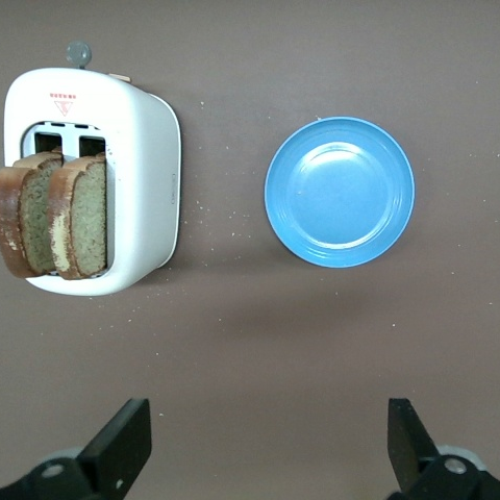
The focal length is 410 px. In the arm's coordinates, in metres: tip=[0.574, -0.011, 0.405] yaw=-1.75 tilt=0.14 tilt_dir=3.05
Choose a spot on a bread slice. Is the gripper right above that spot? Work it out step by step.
Bread slice: pixel (20, 186)
Spot straight below the gripper: (284, 233)
Offset right in the picture ≈ -0.210 m
Offset up in the picture ≈ 0.081 m
Picture right, in the arm's axes = (cos(yaw), sin(yaw)) = (cos(-1.75), sin(-1.75)) = (-0.178, -0.984)
Picture up, in the arm's axes = (-sin(yaw), cos(yaw)) = (0.984, -0.178)
Move = offset right * picture right + offset up * picture up = -0.210 * (-0.178, -0.984) + 0.081 * (0.984, -0.178) = (0.117, 0.192) m
Target = tip + move = (0.574, -0.011) + (0.117, 0.192) = (0.691, 0.181) m
Length of the move = sqrt(0.117^2 + 0.192^2) = 0.225 m
Lined up (within 0.02 m)? 0.225 >= 0.02, so no
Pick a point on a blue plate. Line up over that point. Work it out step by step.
Blue plate: pixel (340, 188)
Spot straight below the gripper: (284, 233)
Offset right in the picture ≈ 0.076 m
Offset up in the picture ≈ 0.059 m
Picture right, in the arm's axes = (cos(yaw), sin(yaw)) = (cos(-1.75), sin(-1.75)) = (-0.178, -0.984)
Picture up, in the arm's axes = (-sin(yaw), cos(yaw)) = (0.984, -0.178)
Move = offset right * picture right + offset up * picture up = 0.076 * (-0.178, -0.984) + 0.059 * (0.984, -0.178) = (0.045, -0.085) m
Target = tip + move = (0.574, -0.011) + (0.045, -0.085) = (0.619, -0.096) m
Length of the move = sqrt(0.045^2 + (-0.085)^2) = 0.096 m
Lined up before the move (within 0.02 m)? 0.096 >= 0.02, so no
